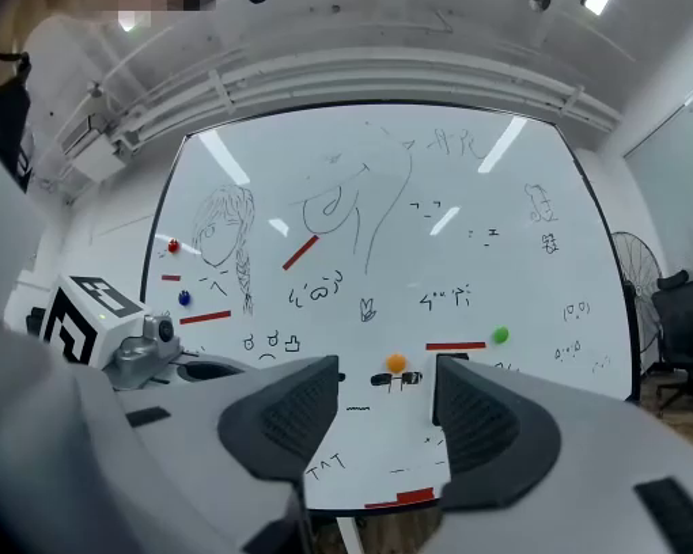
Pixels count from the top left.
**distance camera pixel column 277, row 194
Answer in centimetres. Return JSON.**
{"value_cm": 39.2}

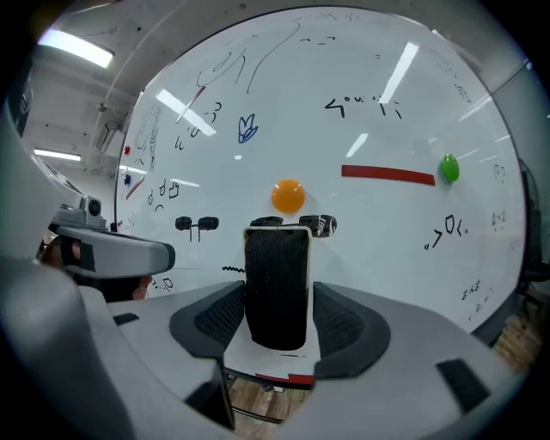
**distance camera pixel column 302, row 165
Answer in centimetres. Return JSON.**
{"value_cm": 11.3}

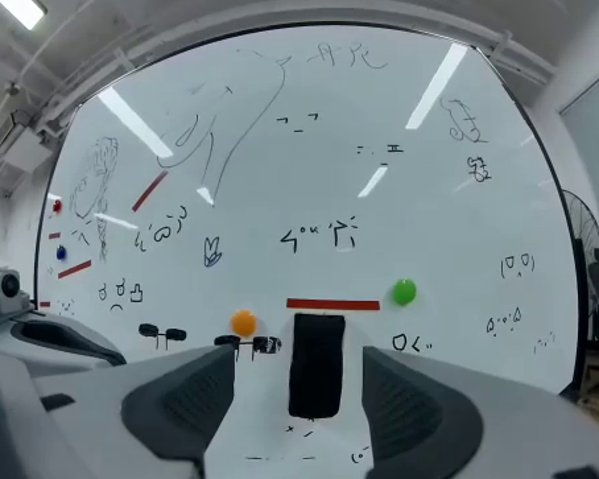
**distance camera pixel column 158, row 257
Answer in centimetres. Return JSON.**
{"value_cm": 23.4}

